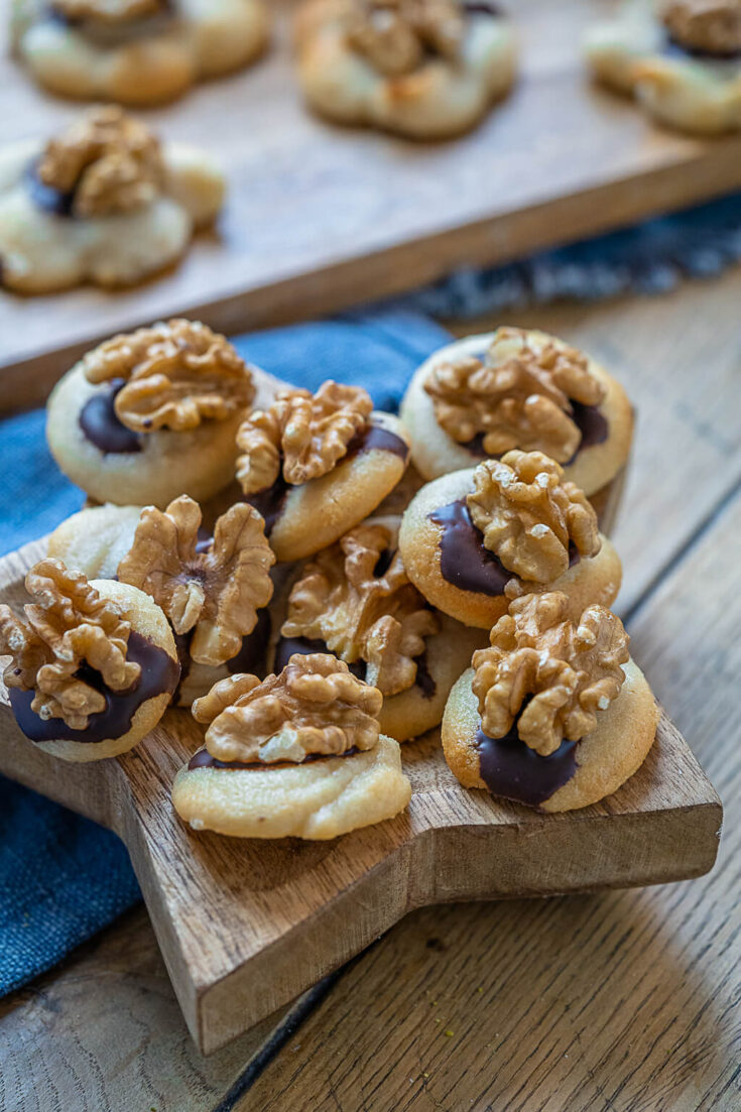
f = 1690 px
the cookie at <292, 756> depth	31.5 cm.
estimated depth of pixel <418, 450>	37.4 cm.
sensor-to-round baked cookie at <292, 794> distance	31.2 cm.
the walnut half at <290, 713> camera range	32.4 cm.
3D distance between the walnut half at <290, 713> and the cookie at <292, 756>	1.1 cm.
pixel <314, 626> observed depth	35.0 cm.
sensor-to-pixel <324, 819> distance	31.1 cm.
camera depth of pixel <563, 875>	33.8 cm.
